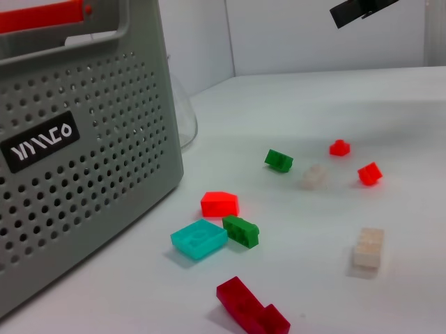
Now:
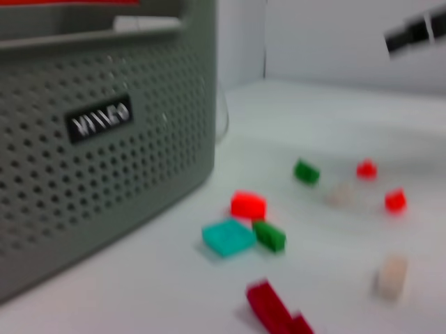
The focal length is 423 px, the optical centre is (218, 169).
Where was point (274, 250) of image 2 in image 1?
[247, 245]
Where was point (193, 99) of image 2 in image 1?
[145, 106]
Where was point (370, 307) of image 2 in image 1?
[346, 287]
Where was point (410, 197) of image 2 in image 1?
[384, 169]
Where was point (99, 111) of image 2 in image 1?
[40, 136]
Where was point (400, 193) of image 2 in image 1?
[374, 167]
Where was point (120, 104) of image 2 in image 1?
[63, 125]
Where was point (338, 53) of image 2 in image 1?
[303, 40]
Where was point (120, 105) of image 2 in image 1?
[64, 125]
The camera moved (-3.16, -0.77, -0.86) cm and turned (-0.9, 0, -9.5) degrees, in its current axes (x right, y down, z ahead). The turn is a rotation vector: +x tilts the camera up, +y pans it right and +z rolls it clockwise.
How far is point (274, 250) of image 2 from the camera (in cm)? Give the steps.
Same point in image 1: (247, 245)
Lens distortion: small
Corrected for the turn = (247, 245) rotated by (0.9, 0, 9.5) degrees = (235, 242)
Shift in x = 235 - 274 = -39 px
Pixels from centre = 235 - 218 = 17 px
Depth = (focal length * move right - pixels from centre * move ahead) / shift = (423 * (-3.16) - 17 * (-0.86)) / (-39) = (-1336.68 - (-14.62)) / (-39) = -1322.06 / (-39) = 33.9 cm
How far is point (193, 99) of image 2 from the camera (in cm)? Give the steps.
Same point in image 1: (145, 106)
Lens distortion: small
Corrected for the turn = (145, 106) rotated by (0.9, 0, 9.5) degrees = (157, 88)
Shift in x = 157 - 193 = -36 px
Pixels from centre = 157 - 218 = -61 px
Depth = (focal length * move right - pixels from centre * move ahead) / shift = (423 * (-3.16) - (-61) * (-0.86)) / (-36) = (-1336.68 - 52.46) / (-36) = -1389.14 / (-36) = 38.6 cm
